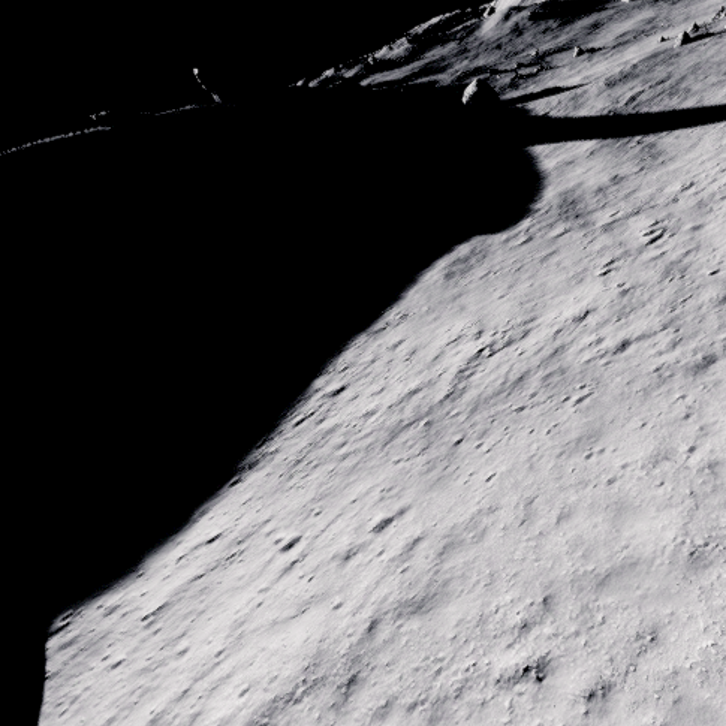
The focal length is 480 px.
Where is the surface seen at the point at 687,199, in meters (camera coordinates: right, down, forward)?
(16.43, -8.15, 23.71)

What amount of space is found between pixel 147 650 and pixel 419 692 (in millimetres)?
9427

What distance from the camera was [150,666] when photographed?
1350 centimetres

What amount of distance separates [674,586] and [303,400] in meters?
17.8

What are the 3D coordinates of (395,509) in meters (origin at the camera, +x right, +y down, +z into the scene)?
(1.02, 4.44, 14.01)

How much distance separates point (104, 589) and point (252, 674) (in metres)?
9.31

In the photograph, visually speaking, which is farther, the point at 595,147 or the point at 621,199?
the point at 595,147

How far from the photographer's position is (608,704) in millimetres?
7062

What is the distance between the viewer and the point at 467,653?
355 inches

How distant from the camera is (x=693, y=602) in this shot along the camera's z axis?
772cm

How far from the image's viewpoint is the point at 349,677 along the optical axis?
9993 mm

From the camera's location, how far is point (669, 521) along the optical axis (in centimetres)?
924

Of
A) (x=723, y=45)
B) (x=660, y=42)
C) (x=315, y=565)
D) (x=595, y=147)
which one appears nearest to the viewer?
(x=315, y=565)

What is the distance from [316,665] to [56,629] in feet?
37.9

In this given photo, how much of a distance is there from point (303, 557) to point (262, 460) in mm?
7066

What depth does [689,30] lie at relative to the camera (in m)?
58.9

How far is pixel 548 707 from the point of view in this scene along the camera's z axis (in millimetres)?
7450

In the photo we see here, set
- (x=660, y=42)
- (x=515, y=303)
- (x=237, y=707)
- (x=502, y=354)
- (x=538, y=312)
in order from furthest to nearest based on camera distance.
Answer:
(x=660, y=42) > (x=515, y=303) > (x=538, y=312) > (x=502, y=354) > (x=237, y=707)

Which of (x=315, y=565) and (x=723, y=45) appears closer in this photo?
(x=315, y=565)

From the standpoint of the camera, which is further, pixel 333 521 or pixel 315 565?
pixel 333 521

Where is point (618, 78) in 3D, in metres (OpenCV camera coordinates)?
(25.60, -28.02, 48.34)

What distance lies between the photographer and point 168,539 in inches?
744

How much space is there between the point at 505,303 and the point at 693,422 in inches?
467
